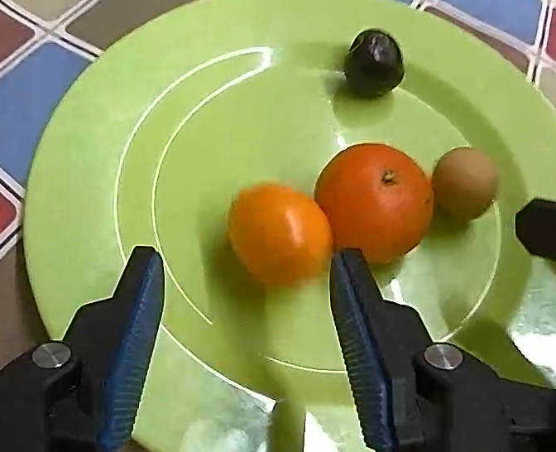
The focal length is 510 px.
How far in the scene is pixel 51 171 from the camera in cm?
16.5

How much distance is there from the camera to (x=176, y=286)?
165 mm

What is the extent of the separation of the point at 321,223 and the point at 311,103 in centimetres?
7.7

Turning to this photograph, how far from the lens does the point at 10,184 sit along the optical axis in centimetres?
18.4

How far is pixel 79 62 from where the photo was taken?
21.9 cm

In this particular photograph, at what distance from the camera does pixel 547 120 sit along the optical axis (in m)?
0.201

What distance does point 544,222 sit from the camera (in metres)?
0.138

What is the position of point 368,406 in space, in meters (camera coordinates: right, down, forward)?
(0.016, 0.032, 0.086)

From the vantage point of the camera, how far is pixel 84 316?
9.5 centimetres

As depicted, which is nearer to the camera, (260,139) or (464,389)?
(464,389)

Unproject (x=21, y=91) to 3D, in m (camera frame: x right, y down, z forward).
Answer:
(-0.119, -0.059, 0.208)

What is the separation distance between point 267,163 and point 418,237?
0.214ft

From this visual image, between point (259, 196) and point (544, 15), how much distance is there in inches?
9.82

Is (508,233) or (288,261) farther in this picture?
(508,233)

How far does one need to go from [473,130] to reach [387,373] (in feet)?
0.512

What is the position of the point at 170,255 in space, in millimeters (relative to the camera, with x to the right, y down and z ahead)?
(-36, 11, 171)

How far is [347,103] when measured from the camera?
0.698 ft

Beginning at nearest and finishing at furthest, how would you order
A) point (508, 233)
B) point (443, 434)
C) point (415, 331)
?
point (443, 434)
point (415, 331)
point (508, 233)

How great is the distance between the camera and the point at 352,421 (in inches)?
5.56

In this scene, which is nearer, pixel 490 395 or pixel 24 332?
pixel 490 395

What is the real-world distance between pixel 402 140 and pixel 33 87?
168 millimetres

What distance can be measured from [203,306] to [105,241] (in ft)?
0.126

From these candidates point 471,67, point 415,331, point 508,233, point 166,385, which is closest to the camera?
point 415,331
